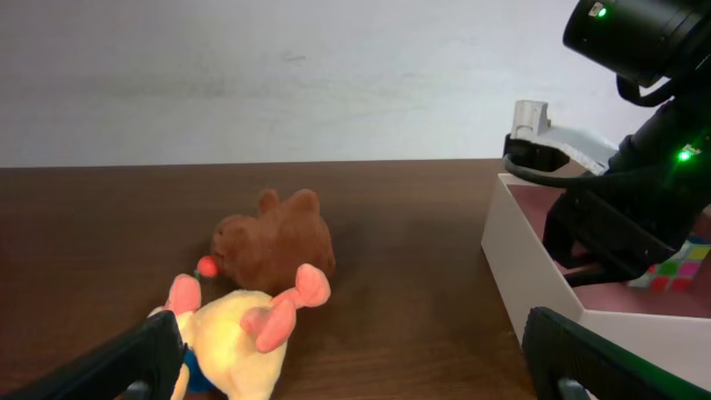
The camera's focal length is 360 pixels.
Measured from the camera, the multicoloured puzzle cube is 33.2 cm away.
Measured against the claw, the brown plush lies left.
Projected onto the approach axis, the distance from the fingertips to the brown plush comes to 20.2 cm.
